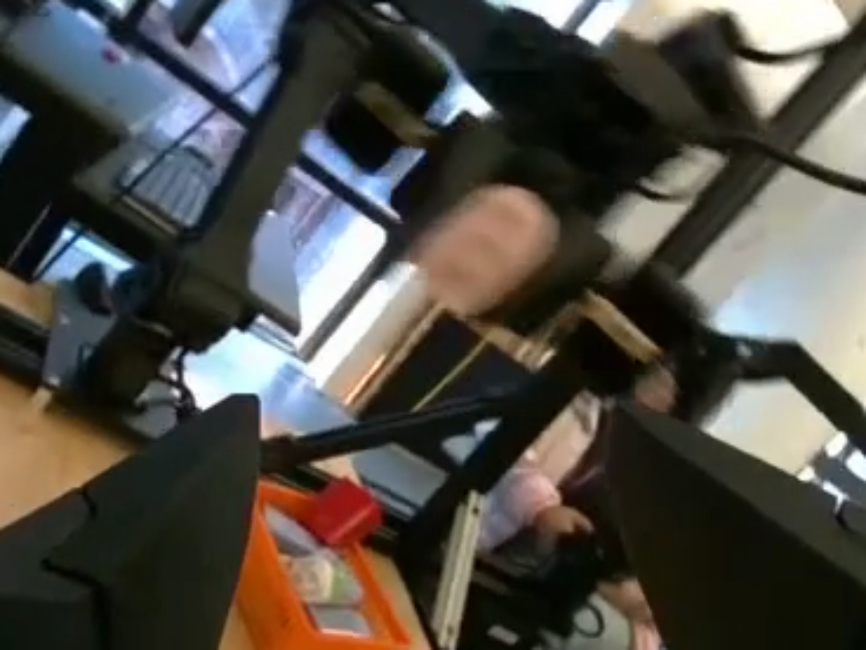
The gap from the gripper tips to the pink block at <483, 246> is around 15.6 cm.
